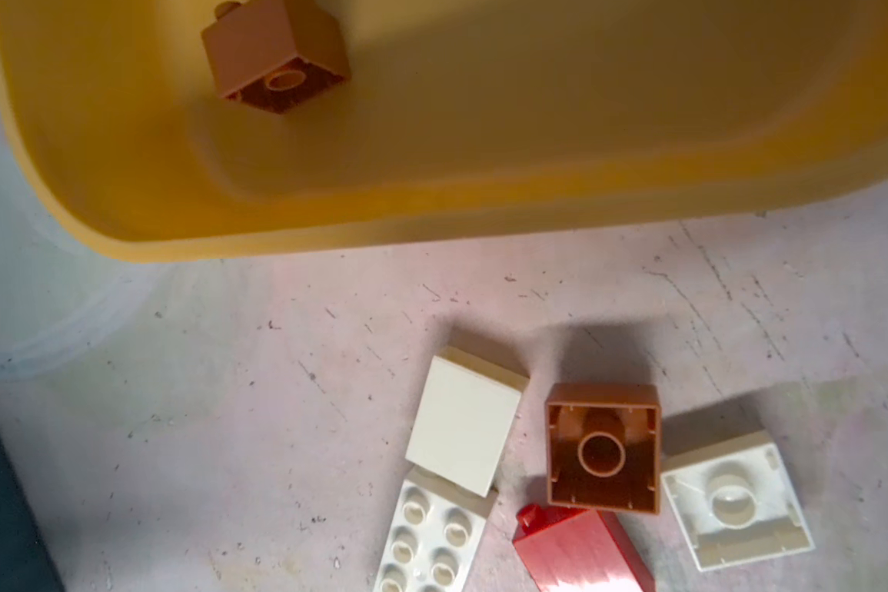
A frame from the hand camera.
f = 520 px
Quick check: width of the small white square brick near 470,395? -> 3.2 centimeters
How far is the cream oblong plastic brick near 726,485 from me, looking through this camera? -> 15.5 centimeters
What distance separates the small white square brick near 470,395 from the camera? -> 17.7 centimeters
